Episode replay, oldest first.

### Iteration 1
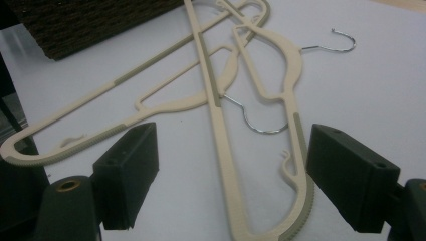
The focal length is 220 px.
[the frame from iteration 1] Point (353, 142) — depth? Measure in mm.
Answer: About 79 millimetres from the camera.
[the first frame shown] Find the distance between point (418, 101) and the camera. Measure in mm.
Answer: I'd say 218 millimetres.

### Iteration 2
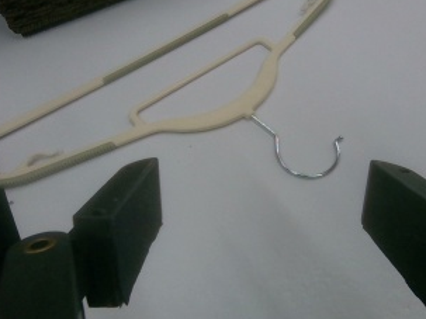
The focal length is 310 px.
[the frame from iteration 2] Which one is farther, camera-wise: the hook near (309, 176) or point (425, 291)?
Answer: The hook near (309, 176) is farther.
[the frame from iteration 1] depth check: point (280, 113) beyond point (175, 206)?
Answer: Yep.
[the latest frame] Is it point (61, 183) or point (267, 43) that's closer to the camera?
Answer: It looks like point (61, 183) is nearer.
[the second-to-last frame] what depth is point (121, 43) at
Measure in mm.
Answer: Roughly 346 millimetres.
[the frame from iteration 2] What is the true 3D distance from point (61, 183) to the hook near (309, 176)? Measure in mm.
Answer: approx 185 millimetres
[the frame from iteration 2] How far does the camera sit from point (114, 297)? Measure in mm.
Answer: Estimated at 72 millimetres.
